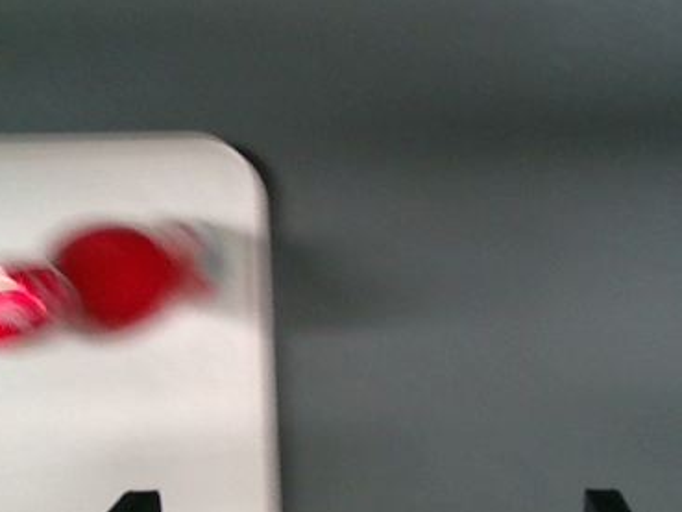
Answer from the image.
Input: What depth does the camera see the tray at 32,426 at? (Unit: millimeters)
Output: I'd estimate 417 mm.
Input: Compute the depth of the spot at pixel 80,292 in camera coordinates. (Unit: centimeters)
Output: 30 cm from the camera.
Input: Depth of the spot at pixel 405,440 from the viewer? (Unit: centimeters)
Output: I'd estimate 41 cm.
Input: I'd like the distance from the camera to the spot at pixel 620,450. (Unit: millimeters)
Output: About 403 mm from the camera.
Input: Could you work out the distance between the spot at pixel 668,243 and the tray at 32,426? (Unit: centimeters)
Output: Roughly 38 cm.
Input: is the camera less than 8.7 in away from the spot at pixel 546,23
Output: no
